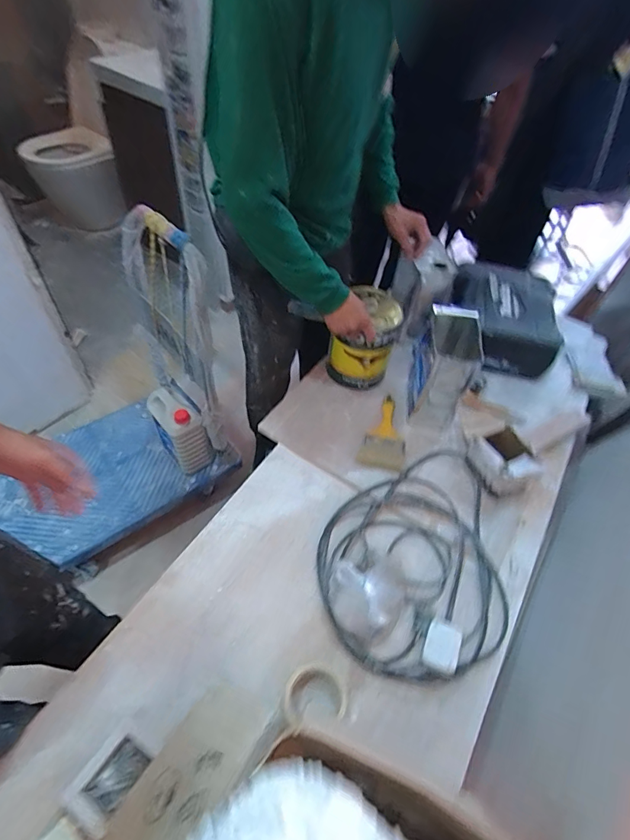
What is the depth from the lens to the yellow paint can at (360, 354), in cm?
114.6
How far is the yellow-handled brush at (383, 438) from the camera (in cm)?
107.5
